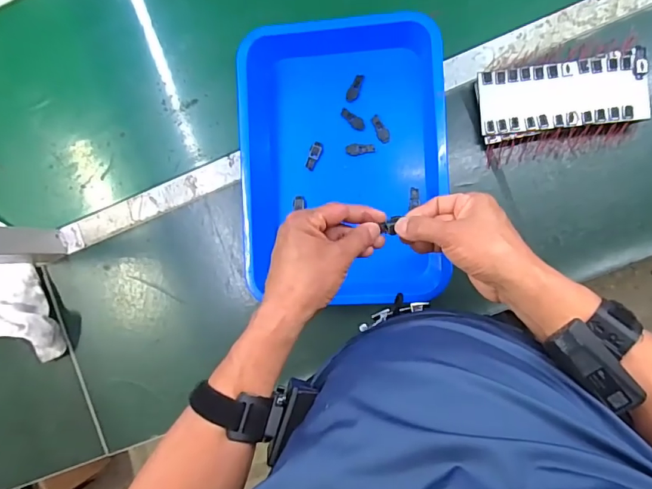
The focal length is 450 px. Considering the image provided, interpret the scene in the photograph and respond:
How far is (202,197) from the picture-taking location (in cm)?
66.0

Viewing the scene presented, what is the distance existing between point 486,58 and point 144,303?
57.9 cm

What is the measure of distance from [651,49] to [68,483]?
161.3 cm

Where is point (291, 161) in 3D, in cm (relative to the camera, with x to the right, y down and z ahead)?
(-4.6, -11.4, 62.4)

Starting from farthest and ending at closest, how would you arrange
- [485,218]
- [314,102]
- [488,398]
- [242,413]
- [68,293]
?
[68,293], [314,102], [485,218], [242,413], [488,398]

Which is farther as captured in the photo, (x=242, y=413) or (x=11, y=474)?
(x=11, y=474)

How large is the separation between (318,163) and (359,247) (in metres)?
0.231

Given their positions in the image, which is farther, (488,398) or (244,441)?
(244,441)

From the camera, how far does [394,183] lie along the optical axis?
60.8 centimetres

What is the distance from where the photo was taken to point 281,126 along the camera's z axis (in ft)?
2.056

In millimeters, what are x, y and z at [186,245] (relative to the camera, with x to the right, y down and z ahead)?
(-199, 2, 664)

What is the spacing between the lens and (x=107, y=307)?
2.216ft

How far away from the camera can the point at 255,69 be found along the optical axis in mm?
604

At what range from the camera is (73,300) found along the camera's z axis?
27.36 inches

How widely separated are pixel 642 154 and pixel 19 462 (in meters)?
0.971

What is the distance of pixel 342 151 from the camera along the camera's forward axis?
0.615 metres

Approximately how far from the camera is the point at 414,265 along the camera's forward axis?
0.608m

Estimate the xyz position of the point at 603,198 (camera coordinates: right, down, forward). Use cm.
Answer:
(35.6, -5.9, 55.3)

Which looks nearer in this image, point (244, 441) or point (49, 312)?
point (244, 441)

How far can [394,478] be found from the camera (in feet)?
0.867

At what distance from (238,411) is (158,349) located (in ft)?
1.208

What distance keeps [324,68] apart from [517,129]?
267 millimetres

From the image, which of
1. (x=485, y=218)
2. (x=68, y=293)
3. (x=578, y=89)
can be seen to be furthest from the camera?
(x=68, y=293)
